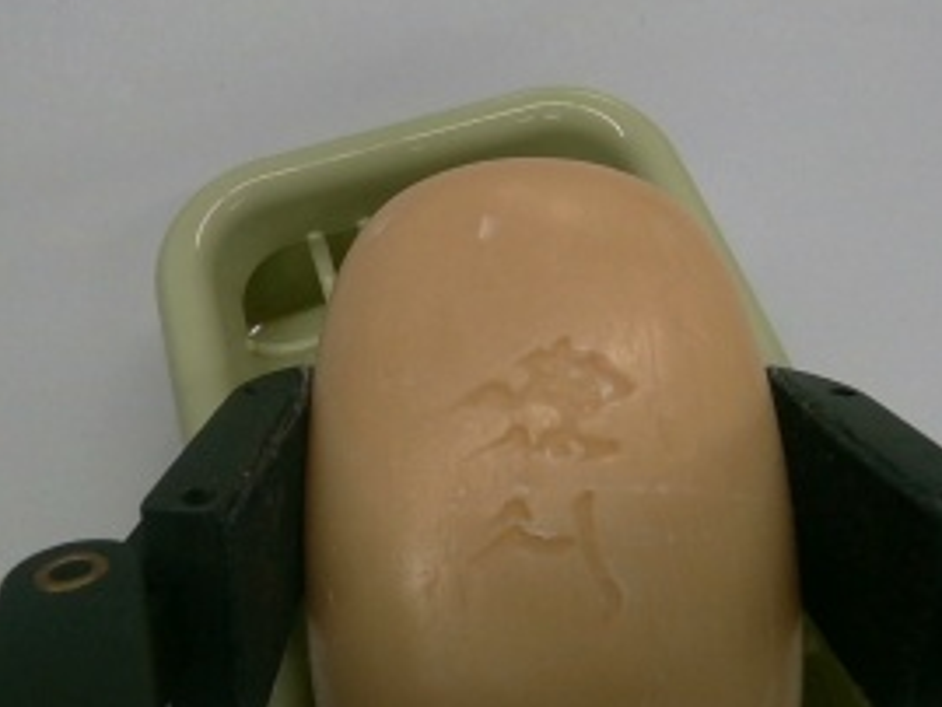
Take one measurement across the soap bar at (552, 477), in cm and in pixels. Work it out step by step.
Actual size ≈ 5.0 cm
Edge pixels: (309, 477), (782, 477)
Size in pixels = 782 - 309 = 473 px
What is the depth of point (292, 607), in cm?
8.2
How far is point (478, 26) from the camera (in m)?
0.17
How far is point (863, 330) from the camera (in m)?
0.14
